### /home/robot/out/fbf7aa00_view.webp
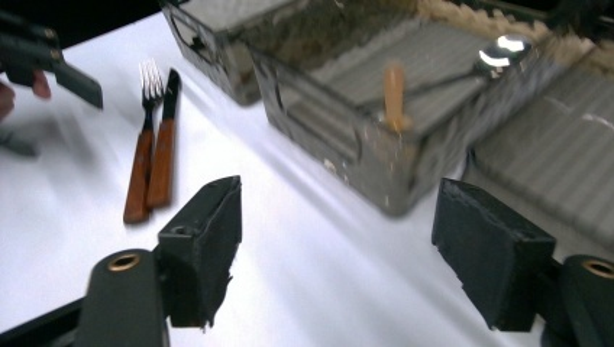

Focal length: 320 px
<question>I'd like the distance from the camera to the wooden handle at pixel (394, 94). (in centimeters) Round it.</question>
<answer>~27 cm.</answer>
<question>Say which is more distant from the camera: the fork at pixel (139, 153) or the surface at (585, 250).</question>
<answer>The fork at pixel (139, 153).</answer>
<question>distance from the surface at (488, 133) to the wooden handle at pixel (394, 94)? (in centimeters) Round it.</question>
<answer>~8 cm.</answer>
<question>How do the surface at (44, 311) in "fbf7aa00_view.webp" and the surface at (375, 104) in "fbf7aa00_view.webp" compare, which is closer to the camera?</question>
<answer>The surface at (44, 311) in "fbf7aa00_view.webp".</answer>
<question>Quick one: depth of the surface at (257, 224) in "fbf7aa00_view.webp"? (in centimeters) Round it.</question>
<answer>~22 cm.</answer>
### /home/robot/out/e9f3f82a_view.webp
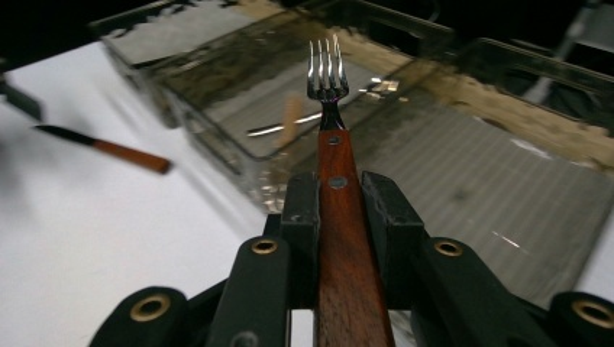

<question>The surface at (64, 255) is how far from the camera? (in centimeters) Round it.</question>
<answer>~26 cm.</answer>
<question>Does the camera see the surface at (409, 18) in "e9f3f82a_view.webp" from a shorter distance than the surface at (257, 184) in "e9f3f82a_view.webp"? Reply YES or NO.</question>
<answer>NO.</answer>
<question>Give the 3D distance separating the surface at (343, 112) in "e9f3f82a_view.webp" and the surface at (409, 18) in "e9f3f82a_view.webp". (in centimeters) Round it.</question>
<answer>~18 cm.</answer>
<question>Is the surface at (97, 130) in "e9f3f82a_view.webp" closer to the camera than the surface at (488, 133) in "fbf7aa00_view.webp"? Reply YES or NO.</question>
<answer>NO.</answer>
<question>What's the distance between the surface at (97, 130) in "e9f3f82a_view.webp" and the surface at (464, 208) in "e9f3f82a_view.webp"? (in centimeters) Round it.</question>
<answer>~40 cm.</answer>
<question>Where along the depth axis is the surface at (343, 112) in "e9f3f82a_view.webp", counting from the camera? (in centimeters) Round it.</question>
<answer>~25 cm.</answer>
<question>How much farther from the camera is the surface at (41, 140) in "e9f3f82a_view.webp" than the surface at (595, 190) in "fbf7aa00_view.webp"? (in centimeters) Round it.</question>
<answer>15 cm.</answer>
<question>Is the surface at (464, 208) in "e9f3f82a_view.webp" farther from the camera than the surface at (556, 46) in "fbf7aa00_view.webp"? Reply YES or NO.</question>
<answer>YES.</answer>
